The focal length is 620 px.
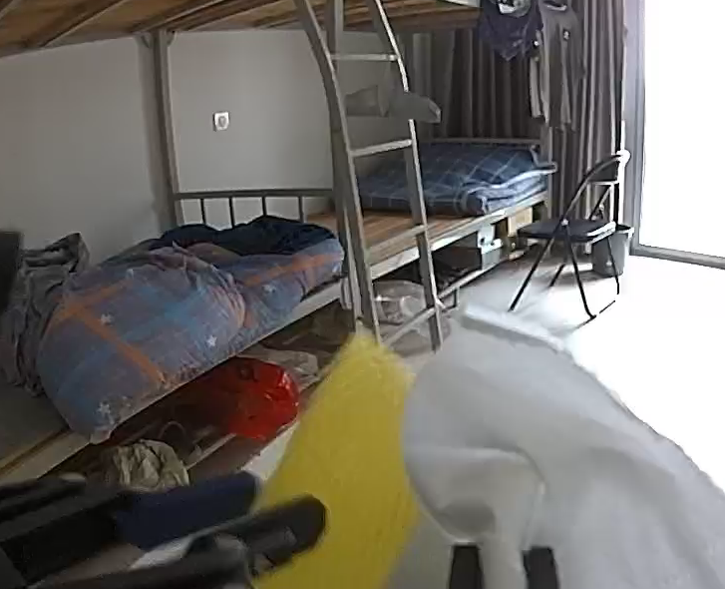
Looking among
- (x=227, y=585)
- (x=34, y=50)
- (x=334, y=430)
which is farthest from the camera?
(x=34, y=50)

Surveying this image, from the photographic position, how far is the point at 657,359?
7.349 ft

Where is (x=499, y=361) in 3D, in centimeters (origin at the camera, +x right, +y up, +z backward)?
(3.0, -1.5, -13.0)

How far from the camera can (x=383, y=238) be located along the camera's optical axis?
92.35 inches

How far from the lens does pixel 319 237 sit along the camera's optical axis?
193.6 cm

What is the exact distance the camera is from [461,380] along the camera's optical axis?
0.131m

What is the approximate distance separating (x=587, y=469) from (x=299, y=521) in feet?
0.299

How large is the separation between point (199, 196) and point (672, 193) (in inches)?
104.76

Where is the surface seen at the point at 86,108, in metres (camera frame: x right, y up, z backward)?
(-1.116, 0.763, -2.181)

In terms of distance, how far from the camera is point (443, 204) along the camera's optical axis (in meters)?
2.997

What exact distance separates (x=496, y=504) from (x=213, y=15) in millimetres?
2467

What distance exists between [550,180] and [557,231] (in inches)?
30.19

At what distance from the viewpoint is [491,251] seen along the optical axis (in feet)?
10.372

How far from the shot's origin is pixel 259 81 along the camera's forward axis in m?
2.883

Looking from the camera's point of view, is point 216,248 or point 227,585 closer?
point 227,585

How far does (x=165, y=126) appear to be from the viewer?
2460 mm

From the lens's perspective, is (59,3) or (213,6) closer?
(59,3)

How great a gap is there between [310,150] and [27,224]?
5.294 feet

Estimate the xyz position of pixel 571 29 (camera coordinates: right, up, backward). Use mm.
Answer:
(1113, 1591, -3195)

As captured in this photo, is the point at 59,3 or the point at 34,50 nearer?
the point at 59,3

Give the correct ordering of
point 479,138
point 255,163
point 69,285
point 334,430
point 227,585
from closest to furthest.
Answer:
point 227,585
point 334,430
point 69,285
point 255,163
point 479,138

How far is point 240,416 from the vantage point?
183.6 centimetres
